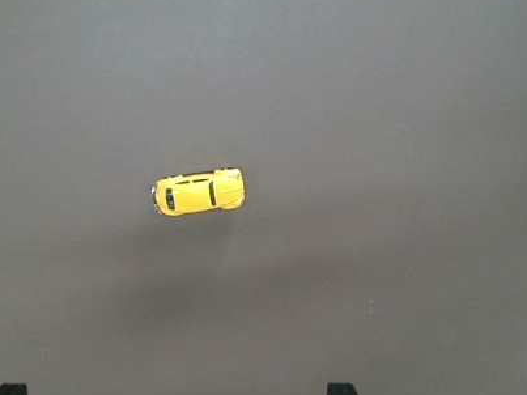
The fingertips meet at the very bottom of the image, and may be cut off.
(1) Estimate the distance between the fingertips and the yellow beetle car @ (x=182, y=194). (Unit: cm)
Solution: about 43.1 cm
